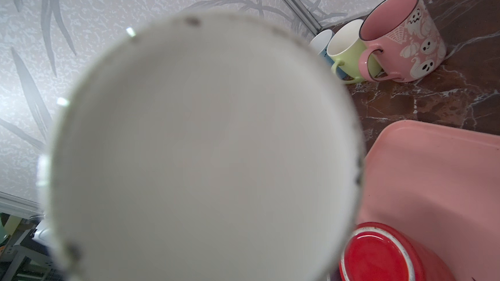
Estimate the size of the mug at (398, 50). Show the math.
True span ≈ 13.7 cm
Endpoints: (376, 7), (413, 80)
Span in pixels = √((413 - 376)² + (80 - 7)²) = 82 px
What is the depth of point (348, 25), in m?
0.42
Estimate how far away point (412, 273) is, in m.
0.18
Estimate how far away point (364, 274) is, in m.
0.20
